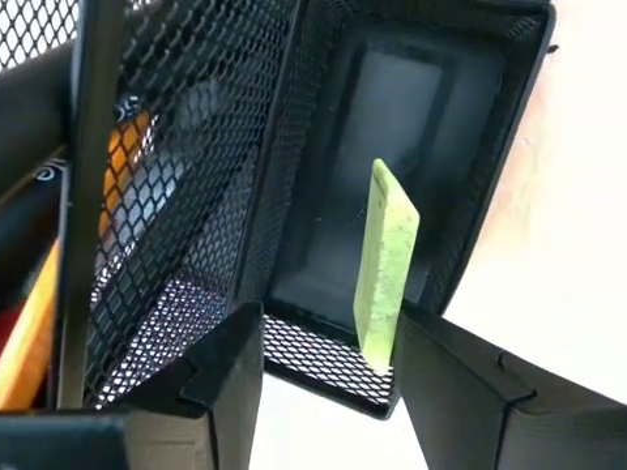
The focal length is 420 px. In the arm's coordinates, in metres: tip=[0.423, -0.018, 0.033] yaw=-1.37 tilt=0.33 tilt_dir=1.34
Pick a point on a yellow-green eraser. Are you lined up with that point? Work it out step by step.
Yellow-green eraser: at (379, 337)
Going straight down, the gripper lands at: (344, 274)
Error right in the image ≈ 0.015 m
Error up in the image ≈ -0.001 m
Image right, in the arm's axes = (cos(yaw), sin(yaw)) = (cos(-1.37), sin(-1.37)) = (0.199, -0.980)
Image up, in the arm's axes = (-sin(yaw), cos(yaw)) = (0.980, 0.199)
Move = error right · image right + error up · image up = 0.015 · (0.199, -0.980) + (-0.001) · (0.980, 0.199) = (0.002, -0.015) m
Target = tip + move = (0.423, -0.018) + (0.002, -0.015) = (0.425, -0.033) m
Distance to move = √(0.002² + (-0.015)²) = 0.015 m
Lined up (within 0.02 m)? 0.015 < 0.02, so yes
